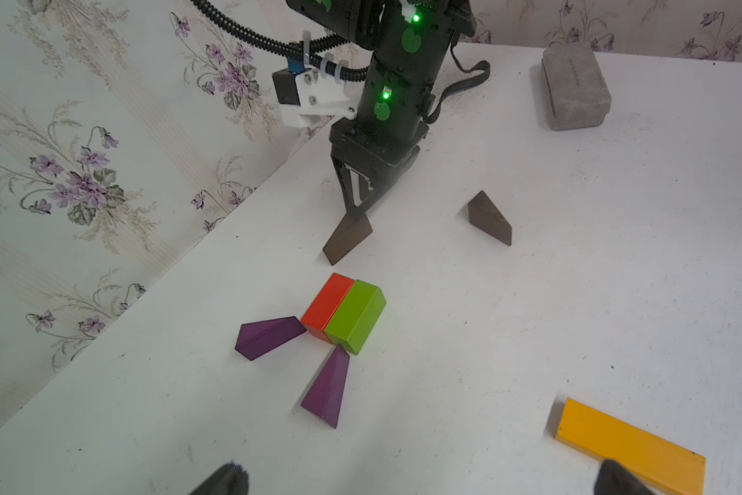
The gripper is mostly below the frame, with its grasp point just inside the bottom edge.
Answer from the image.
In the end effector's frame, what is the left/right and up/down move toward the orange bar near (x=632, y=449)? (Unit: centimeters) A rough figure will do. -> right: 15; down: 12
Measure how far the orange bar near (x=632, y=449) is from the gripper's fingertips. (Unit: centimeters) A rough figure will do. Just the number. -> 22
